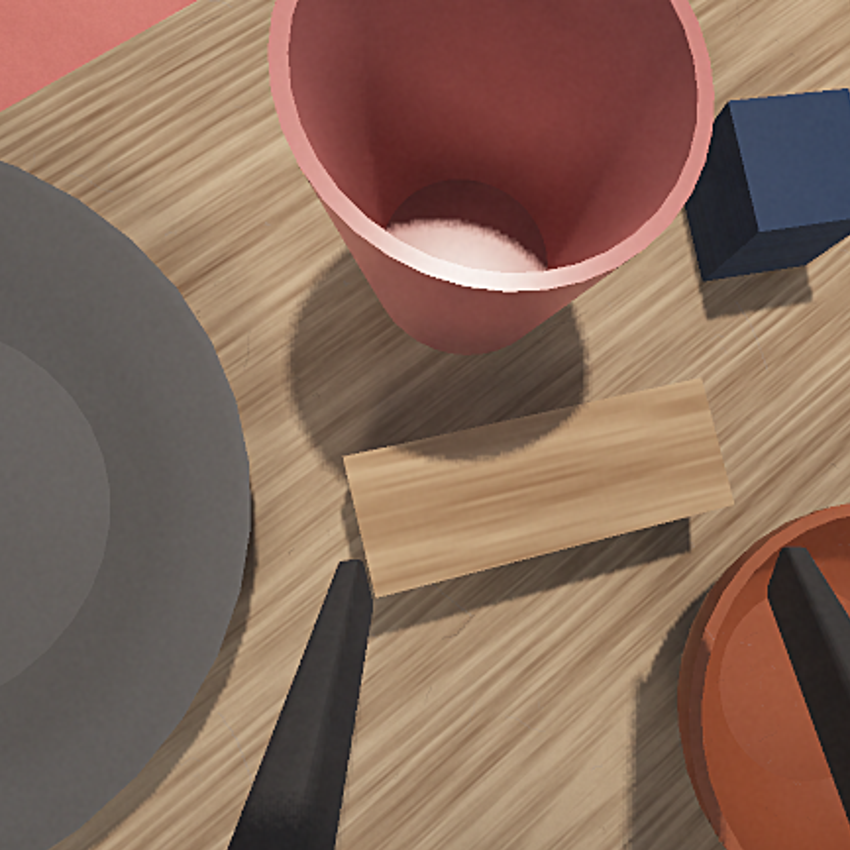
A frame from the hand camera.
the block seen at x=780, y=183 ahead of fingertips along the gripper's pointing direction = 98 mm
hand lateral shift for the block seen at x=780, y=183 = right by 59 mm
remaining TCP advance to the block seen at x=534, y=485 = 41 mm
